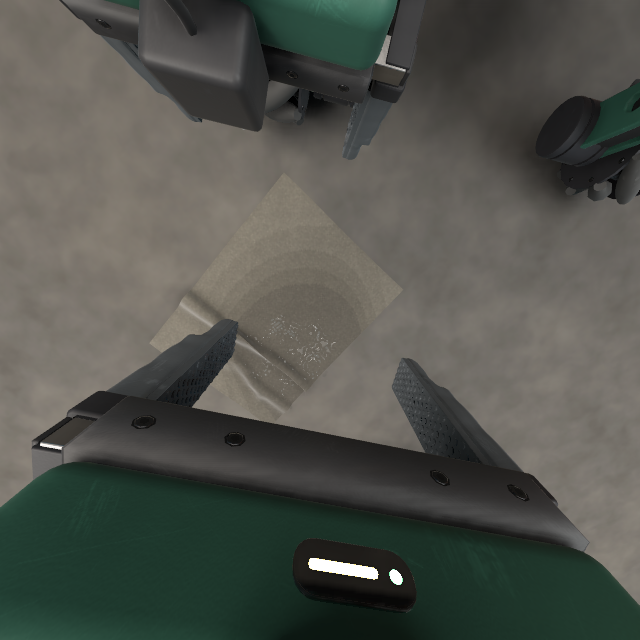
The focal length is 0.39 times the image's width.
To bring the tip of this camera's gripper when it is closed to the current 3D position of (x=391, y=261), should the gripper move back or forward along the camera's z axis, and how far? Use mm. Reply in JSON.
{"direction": "forward", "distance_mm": 221}

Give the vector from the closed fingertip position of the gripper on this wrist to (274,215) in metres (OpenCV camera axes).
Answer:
(-0.063, -0.171, 0.199)

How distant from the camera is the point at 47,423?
17.92 inches

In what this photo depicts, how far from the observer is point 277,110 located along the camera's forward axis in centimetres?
30.3

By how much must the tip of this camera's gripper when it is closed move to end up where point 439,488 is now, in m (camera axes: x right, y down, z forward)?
(0.029, 0.015, -0.121)

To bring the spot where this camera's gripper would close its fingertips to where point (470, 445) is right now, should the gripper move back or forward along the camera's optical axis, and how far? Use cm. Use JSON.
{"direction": "back", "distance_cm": 8.1}

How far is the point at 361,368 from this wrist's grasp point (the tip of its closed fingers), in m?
0.279

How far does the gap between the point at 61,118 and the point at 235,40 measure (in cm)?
44.2

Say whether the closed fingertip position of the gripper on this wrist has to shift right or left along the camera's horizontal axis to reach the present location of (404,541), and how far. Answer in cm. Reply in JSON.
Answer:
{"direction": "right", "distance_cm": 1.7}

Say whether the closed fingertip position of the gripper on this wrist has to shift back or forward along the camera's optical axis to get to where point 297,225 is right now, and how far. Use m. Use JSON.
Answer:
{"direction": "forward", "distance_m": 0.203}

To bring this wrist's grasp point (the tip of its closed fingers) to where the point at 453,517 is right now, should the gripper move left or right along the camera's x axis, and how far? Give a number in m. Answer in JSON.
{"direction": "right", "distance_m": 0.029}

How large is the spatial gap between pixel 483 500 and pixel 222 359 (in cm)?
13.3

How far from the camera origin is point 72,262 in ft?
1.283

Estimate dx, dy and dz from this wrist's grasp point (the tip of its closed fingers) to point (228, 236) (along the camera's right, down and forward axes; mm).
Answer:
(-129, -144, 205)

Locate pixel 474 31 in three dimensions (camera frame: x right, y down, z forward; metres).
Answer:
(0.192, -0.358, 0.337)

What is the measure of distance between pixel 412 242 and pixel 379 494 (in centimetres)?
39.3

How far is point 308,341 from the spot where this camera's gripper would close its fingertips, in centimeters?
24.9

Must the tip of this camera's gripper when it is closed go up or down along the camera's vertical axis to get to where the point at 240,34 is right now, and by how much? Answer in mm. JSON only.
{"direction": "up", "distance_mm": 107}

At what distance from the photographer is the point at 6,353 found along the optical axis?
422 millimetres

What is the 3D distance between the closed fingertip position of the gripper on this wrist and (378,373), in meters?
0.292
